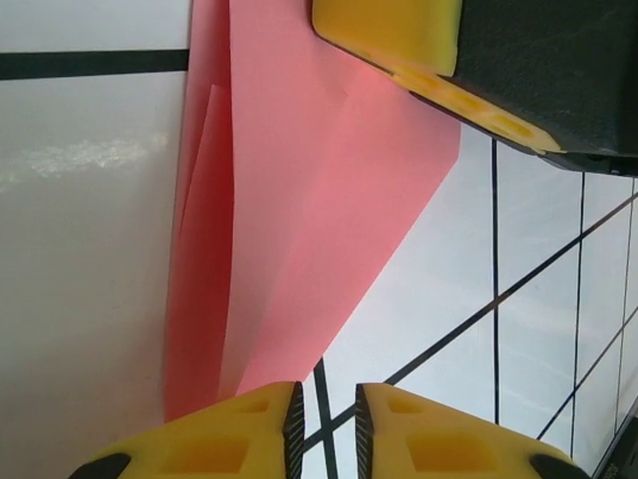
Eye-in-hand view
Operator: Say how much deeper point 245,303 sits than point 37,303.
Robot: 2.9 centimetres
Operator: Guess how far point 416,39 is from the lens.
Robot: 8.8 centimetres
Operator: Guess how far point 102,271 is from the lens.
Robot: 8.6 centimetres
